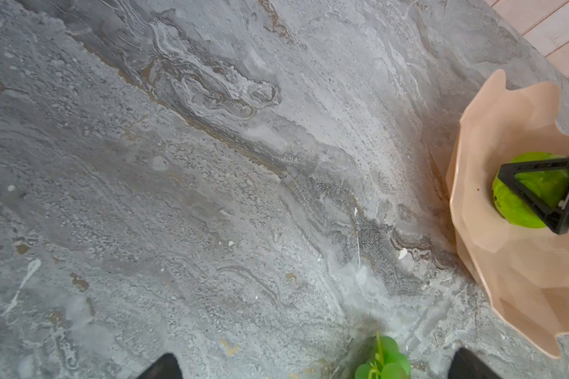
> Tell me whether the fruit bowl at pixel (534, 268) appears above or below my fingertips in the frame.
above
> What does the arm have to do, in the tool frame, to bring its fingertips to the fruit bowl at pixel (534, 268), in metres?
0.241 right; 0.106 down; 0.180 forward
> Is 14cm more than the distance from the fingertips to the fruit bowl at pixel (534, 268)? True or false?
false
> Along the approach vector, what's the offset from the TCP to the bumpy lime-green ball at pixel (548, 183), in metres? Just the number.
0.165
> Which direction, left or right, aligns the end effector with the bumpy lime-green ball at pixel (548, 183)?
right
